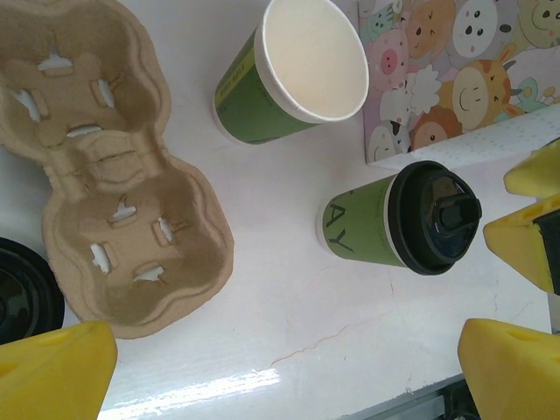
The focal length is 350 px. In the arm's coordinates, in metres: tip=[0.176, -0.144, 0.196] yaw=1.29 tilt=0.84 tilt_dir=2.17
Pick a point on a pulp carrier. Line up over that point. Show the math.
Pulp carrier: pixel (106, 167)
Spot straight below the gripper: (147, 298)
Gap right in the picture ~ -0.032 m
Gap up in the picture ~ 0.077 m
Picture right, in the arm's axes = (cos(yaw), sin(yaw)) = (cos(1.29), sin(1.29)) = (0.277, 0.961)
Picture up, in the arm's axes = (-sin(yaw), cos(yaw)) = (-0.961, 0.277)
Move = gap right * picture right + gap up * picture up = -0.032 * (0.277, 0.961) + 0.077 * (-0.961, 0.277) = (-0.083, -0.009) m
Goal = tip + move = (0.176, -0.144) + (-0.083, -0.009) = (0.093, -0.153) m
Length of the move = sqrt((-0.083)**2 + (-0.009)**2) = 0.083 m
Lined up already (within 0.02 m)? 0.083 >= 0.02, so no
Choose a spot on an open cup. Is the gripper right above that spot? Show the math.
Open cup: pixel (306, 66)
Spot straight below the gripper: (147, 298)
Gap right in the picture ~ 0.105 m
Gap up in the picture ~ 0.177 m
Picture right, in the arm's axes = (cos(yaw), sin(yaw)) = (cos(1.29), sin(1.29)) = (0.277, 0.961)
Picture up, in the arm's axes = (-sin(yaw), cos(yaw)) = (-0.961, 0.277)
Move = gap right * picture right + gap up * picture up = 0.105 * (0.277, 0.961) + 0.177 * (-0.961, 0.277) = (-0.141, 0.150) m
Goal = tip + move = (0.176, -0.144) + (-0.141, 0.150) = (0.035, 0.006) m
Length of the move = sqrt((-0.141)**2 + 0.150**2) = 0.206 m
Lined up (within 0.02 m)? 0.206 >= 0.02, so no
